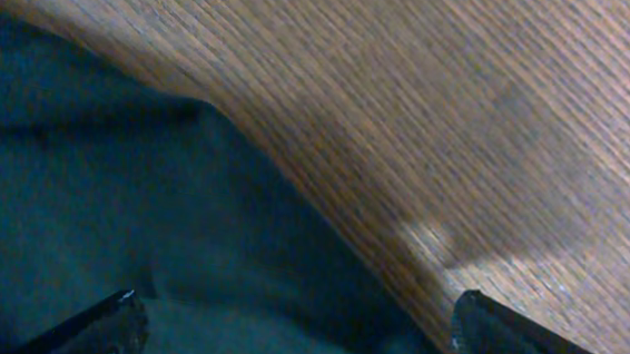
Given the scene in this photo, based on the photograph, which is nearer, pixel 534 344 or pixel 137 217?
pixel 534 344

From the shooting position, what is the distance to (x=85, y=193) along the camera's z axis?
114 mm

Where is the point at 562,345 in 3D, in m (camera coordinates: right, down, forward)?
(0.044, 0.030, 0.066)

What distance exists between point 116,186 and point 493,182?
11.7cm

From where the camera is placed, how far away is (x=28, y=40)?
10.8 centimetres

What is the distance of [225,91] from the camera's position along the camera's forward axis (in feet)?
0.361

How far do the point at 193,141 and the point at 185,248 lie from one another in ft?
0.113

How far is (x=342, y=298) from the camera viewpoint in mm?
113

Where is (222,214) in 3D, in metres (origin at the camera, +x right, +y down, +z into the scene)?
(-0.029, 0.012, 0.112)

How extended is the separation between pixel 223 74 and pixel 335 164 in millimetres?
44

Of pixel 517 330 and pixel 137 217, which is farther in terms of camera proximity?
pixel 137 217

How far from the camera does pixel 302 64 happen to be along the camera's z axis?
109mm

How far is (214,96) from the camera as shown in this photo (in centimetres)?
11.0

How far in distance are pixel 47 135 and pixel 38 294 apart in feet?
0.182

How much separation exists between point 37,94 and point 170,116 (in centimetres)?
4.4

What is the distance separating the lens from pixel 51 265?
11.8cm

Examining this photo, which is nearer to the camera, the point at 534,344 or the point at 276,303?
the point at 534,344

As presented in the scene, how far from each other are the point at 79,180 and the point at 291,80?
0.076 m

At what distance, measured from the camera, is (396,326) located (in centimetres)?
11.3

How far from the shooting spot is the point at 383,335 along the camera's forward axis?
0.373ft

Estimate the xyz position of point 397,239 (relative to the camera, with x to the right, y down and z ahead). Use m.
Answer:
(0.025, 0.019, 0.112)
